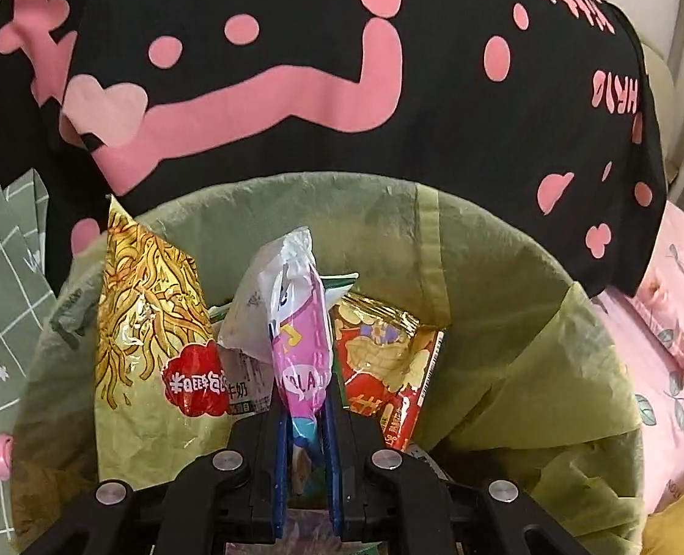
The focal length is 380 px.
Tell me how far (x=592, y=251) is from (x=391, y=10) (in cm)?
60.9

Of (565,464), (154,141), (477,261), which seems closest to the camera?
(565,464)

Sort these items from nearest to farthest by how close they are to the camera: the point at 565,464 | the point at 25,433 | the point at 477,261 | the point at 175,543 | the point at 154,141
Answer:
the point at 175,543
the point at 25,433
the point at 565,464
the point at 477,261
the point at 154,141

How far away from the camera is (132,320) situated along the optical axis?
101 millimetres

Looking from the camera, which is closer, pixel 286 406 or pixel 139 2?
pixel 286 406

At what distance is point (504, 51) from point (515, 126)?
7.6 cm

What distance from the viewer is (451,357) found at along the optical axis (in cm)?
16.1

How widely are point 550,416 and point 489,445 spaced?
3.7 centimetres

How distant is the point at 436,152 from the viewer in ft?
0.891

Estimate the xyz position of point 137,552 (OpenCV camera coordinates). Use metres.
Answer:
(-0.041, 0.057, 0.054)

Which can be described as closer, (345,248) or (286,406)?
(286,406)

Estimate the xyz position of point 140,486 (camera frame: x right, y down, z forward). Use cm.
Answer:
(-5.8, 6.2, 8.7)

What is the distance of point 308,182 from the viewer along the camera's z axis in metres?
0.149

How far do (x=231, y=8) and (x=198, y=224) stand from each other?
0.439 feet

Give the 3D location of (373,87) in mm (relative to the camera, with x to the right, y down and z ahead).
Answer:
(22, -119, 215)

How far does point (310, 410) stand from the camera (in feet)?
0.328

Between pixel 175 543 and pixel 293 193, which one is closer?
pixel 175 543

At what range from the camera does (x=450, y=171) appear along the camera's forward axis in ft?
0.960

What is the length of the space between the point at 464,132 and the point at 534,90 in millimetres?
119

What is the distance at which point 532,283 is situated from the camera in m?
0.130

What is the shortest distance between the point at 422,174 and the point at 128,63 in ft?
0.699

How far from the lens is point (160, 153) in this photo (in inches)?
7.43

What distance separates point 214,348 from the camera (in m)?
0.117
